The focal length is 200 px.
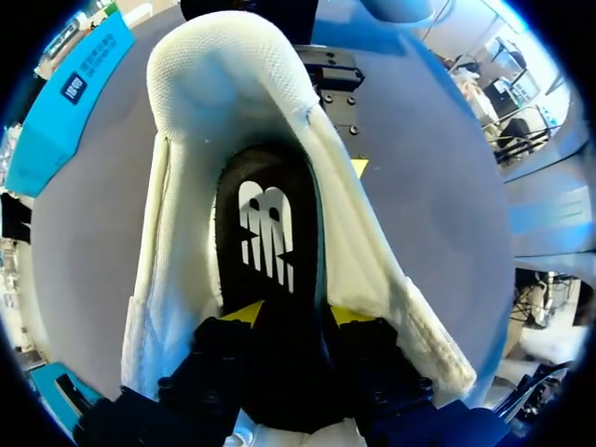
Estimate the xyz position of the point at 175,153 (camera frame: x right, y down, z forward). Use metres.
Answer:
(-0.045, -0.028, 0.059)

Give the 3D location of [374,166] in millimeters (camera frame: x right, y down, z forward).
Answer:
(65, -51, 149)

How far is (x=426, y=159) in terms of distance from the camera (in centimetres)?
15.4

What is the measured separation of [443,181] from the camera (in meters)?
0.152

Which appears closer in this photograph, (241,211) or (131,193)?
(241,211)

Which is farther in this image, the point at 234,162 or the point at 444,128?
the point at 444,128

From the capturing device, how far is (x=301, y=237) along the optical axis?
100mm

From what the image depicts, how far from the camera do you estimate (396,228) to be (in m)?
0.143

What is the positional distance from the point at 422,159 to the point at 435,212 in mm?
52

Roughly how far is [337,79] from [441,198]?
0.143 metres

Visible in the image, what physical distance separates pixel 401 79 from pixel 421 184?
0.493 feet

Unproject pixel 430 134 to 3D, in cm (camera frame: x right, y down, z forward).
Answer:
(14.5, -10.1, 15.8)

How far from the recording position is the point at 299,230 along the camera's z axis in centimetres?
10.0

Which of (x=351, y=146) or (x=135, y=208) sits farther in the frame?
(x=135, y=208)

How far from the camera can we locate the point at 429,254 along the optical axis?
0.142 metres

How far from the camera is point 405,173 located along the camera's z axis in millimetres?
150

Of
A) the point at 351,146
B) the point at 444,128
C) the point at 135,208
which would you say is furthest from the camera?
the point at 444,128

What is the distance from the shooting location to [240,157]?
101 millimetres

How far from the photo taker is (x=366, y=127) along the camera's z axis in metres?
0.154

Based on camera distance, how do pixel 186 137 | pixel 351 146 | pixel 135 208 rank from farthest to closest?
pixel 135 208
pixel 351 146
pixel 186 137

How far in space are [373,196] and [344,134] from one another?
0.066 meters

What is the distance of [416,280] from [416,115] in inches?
6.76

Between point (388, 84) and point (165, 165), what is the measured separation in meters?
0.237
